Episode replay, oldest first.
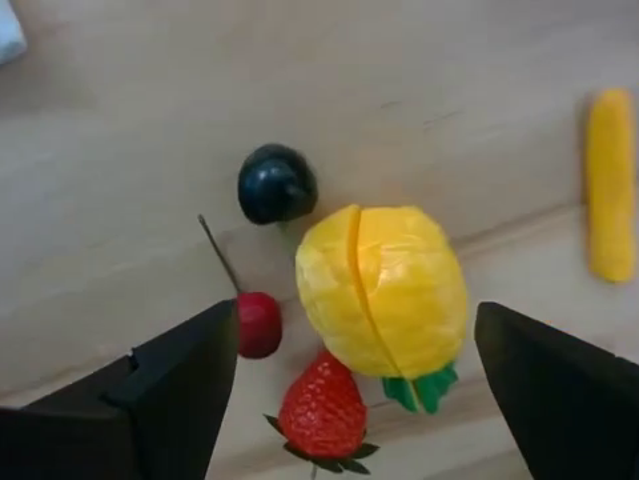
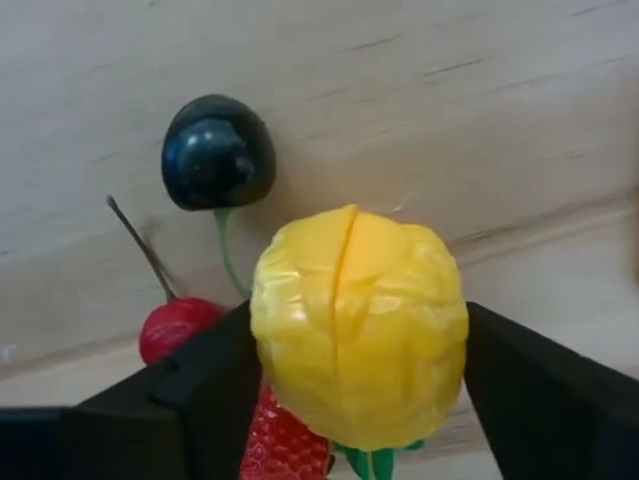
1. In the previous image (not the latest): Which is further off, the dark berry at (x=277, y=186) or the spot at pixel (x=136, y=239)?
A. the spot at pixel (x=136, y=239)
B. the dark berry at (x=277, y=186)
A. the spot at pixel (x=136, y=239)
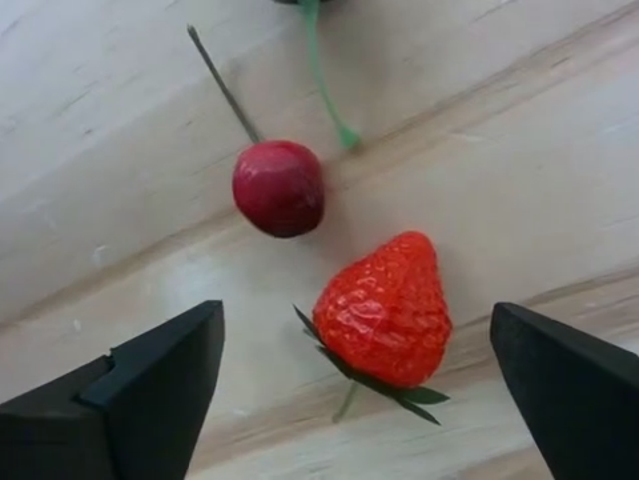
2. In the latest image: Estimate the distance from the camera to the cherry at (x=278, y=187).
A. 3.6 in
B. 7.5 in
A. 3.6 in
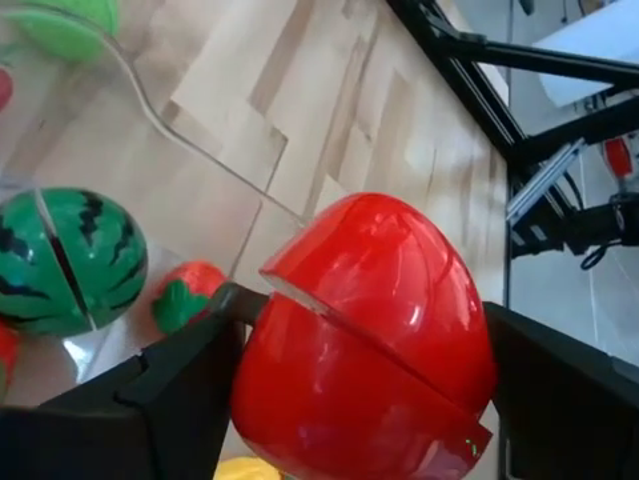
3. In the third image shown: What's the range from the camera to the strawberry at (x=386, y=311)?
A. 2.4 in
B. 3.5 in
B. 3.5 in
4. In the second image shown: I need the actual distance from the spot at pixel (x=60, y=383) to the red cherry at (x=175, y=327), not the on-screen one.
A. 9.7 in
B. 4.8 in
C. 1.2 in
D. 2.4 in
D. 2.4 in
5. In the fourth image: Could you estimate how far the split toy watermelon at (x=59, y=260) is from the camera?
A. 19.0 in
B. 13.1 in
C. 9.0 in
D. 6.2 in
D. 6.2 in
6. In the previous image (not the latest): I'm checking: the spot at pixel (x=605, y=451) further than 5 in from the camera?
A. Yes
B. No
B. No
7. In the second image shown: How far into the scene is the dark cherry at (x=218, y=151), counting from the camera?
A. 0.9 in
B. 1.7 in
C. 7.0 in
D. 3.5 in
D. 3.5 in
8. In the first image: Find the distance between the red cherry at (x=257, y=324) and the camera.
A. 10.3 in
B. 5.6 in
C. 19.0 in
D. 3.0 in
B. 5.6 in
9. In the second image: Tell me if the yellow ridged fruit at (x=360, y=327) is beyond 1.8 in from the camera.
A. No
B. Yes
B. Yes
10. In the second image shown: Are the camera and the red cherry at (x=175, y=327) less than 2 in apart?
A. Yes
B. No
B. No
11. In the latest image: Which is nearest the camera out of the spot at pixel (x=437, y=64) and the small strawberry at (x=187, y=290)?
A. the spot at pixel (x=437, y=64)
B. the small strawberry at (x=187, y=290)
B. the small strawberry at (x=187, y=290)
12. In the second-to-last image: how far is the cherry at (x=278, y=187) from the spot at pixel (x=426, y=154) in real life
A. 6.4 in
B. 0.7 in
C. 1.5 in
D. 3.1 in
C. 1.5 in
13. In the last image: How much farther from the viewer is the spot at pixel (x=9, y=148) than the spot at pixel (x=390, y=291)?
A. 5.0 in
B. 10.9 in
A. 5.0 in
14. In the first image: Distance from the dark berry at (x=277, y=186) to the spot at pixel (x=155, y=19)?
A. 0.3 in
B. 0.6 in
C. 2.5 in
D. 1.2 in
C. 2.5 in
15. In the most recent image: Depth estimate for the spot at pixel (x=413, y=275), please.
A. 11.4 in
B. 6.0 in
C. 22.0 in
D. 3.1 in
D. 3.1 in
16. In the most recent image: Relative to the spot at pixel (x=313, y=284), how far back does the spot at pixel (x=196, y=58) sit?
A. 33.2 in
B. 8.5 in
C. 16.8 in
B. 8.5 in
